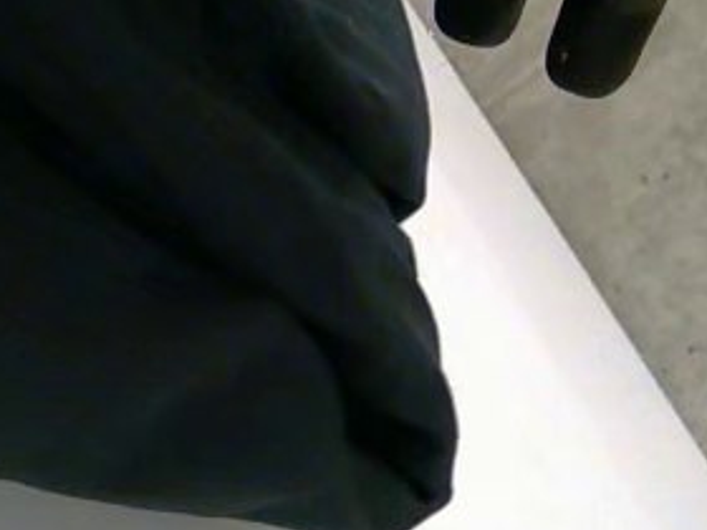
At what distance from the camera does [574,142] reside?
64.9 cm

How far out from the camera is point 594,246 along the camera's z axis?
63.0cm

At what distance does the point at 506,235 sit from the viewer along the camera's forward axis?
1.700 feet

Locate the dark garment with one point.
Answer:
[87,220]

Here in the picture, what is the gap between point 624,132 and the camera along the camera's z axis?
633mm

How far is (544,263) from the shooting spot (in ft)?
1.79

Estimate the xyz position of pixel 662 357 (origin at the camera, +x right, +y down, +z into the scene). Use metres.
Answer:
(0.171, 0.053, 0.595)

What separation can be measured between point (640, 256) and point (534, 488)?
310mm

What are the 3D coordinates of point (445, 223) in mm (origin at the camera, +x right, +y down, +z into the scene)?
(38, -17, 440)

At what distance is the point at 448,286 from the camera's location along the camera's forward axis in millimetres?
389

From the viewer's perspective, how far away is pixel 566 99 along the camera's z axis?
657 mm

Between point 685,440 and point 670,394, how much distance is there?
35 mm

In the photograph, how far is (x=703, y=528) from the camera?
0.47 metres
